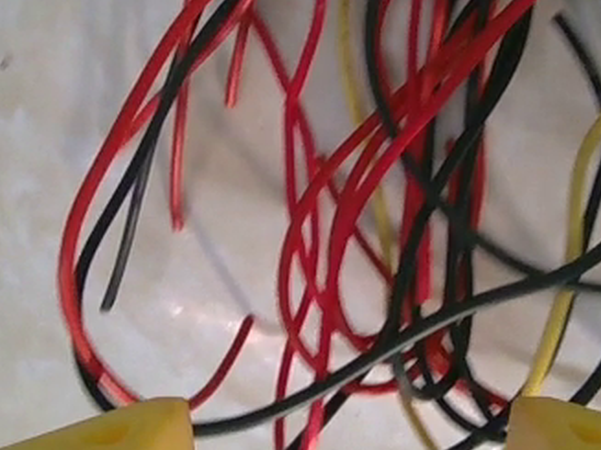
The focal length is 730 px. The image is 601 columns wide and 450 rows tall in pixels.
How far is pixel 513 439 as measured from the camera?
0.092 meters

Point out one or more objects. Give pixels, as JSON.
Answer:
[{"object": "tangled cables", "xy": [383, 135]}]

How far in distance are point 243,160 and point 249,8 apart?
45mm

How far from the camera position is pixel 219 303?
0.757ft

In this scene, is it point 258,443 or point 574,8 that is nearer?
point 574,8

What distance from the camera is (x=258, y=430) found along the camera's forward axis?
23.4cm

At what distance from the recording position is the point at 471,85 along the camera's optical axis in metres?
0.182

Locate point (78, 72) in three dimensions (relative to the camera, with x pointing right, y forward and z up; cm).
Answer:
(-7.2, 23.4, 4.9)

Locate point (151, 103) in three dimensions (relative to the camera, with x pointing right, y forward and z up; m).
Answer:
(-0.043, 0.213, 0.036)

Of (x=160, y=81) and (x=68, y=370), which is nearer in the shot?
(x=160, y=81)

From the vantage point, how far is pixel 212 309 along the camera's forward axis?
0.232m

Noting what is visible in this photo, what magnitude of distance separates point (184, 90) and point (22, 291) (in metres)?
0.094

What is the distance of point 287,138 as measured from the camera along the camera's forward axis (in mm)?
211

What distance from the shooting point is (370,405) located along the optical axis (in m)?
0.219

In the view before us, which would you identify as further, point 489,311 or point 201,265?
point 201,265

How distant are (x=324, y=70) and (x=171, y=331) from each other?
0.097m

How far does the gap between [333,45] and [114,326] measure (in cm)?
11.7

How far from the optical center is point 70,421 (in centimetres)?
25.7
